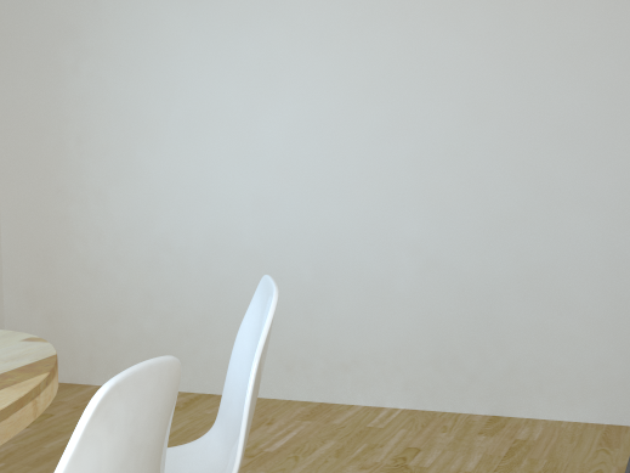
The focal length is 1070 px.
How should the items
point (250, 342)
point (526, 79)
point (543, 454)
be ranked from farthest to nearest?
point (526, 79), point (543, 454), point (250, 342)

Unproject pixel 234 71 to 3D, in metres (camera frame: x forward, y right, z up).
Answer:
(4.99, -0.37, 0.77)

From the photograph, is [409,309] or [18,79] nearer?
[409,309]

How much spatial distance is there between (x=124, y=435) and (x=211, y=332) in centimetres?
367

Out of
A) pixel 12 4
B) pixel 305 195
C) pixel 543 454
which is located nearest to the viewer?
pixel 543 454

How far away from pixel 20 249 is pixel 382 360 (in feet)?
6.53

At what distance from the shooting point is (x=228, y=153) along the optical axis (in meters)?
5.05

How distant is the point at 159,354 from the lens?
5.28 metres

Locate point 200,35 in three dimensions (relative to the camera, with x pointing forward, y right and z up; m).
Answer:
(5.03, -0.54, 0.95)

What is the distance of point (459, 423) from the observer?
15.2 ft

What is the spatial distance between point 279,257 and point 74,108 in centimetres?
132

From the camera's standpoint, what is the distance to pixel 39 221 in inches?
215

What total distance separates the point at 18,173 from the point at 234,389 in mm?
3268

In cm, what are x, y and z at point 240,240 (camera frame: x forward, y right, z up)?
(507, -35, -2)

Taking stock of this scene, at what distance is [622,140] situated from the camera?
14.6ft

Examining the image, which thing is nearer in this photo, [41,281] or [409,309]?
[409,309]

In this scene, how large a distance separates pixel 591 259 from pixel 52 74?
2.73 m

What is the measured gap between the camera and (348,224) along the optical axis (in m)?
4.88

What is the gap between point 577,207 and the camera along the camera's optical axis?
4531mm

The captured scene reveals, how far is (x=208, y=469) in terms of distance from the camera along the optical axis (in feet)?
8.24

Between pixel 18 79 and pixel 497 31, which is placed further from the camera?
pixel 18 79

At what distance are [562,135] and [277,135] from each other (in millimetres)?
1261

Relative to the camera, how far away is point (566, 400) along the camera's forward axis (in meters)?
4.63
